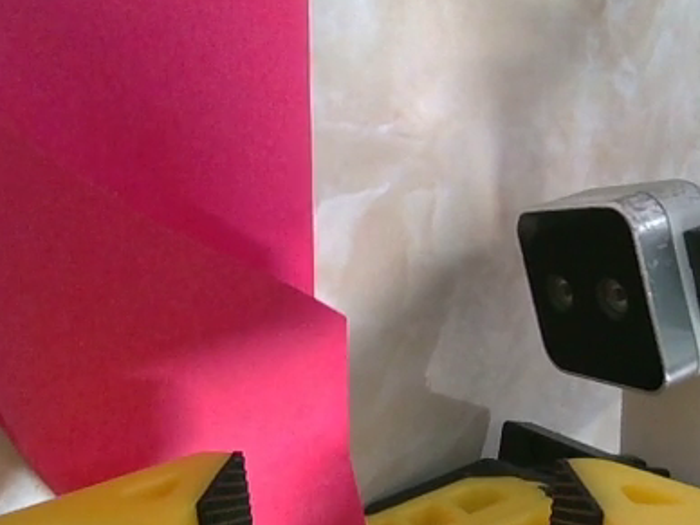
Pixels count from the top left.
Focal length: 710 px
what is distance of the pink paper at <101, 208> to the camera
96 mm.
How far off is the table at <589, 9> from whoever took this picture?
205 mm.
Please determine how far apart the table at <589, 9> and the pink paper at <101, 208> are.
165 mm.
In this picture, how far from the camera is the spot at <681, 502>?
75 mm.
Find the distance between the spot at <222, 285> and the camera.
109 mm.
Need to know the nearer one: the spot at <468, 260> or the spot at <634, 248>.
The spot at <634, 248>.
